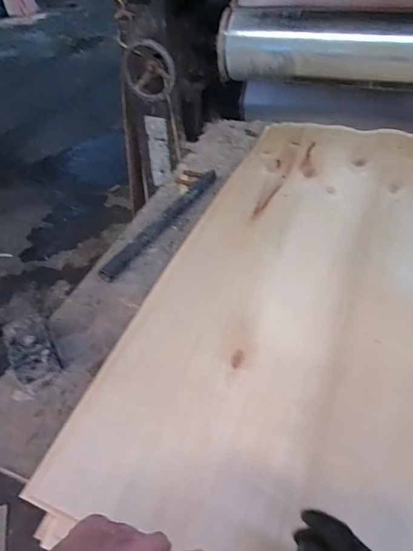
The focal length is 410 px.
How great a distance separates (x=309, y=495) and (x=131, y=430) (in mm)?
259

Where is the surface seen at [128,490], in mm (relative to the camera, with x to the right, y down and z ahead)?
(-104, 287, 542)

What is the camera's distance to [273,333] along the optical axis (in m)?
0.700

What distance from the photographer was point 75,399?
671 millimetres

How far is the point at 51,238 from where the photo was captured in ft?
7.496

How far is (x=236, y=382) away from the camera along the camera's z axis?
63.7 centimetres

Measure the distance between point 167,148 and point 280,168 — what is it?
1.490ft

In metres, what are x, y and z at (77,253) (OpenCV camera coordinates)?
(-0.669, -0.114, 2.099)

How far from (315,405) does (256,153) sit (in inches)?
29.79

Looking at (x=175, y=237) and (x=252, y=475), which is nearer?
(x=252, y=475)

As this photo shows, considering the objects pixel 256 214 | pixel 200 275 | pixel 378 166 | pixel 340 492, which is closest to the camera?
pixel 340 492

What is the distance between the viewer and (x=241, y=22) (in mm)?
1182

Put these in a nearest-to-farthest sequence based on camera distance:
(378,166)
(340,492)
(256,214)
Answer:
(340,492), (256,214), (378,166)

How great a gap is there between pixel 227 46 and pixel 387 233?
775 millimetres

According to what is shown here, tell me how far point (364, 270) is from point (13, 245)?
6.665ft

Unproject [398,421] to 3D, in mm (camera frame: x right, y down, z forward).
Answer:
(271, 206, 573)

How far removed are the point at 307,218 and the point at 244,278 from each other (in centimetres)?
22.8

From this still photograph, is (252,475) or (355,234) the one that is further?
(355,234)

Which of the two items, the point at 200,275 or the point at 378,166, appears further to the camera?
the point at 378,166

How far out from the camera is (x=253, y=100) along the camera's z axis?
4.768ft

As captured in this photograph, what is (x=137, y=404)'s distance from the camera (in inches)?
24.52

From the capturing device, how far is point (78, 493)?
1.783ft

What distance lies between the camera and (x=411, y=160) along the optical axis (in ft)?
3.411
